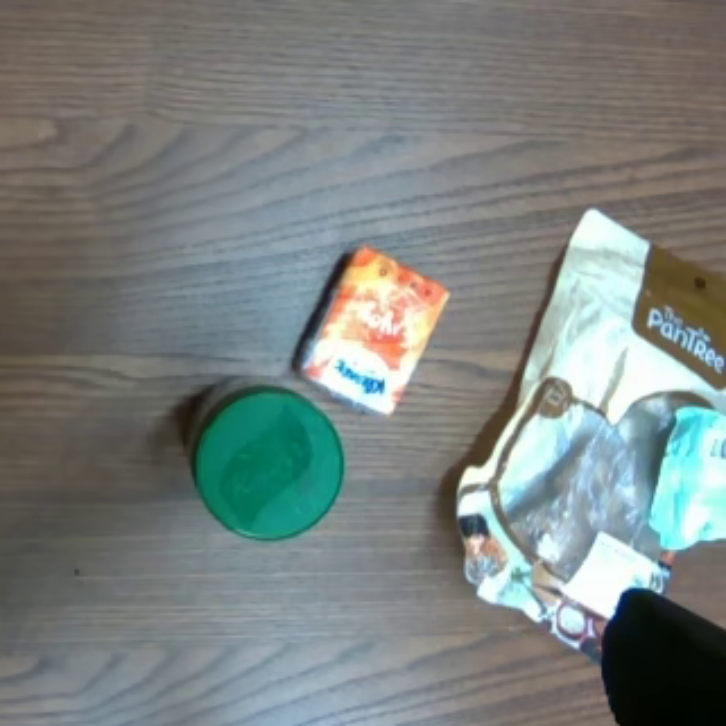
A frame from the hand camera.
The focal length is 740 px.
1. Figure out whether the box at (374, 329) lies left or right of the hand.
Right
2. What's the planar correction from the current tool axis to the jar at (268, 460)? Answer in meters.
0.004 meters right; 0.107 meters down
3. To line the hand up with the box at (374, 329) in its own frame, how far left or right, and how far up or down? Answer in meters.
0.059 meters right; 0.079 meters down
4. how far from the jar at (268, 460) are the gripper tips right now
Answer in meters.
0.223 meters
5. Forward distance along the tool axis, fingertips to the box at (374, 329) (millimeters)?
274 millimeters
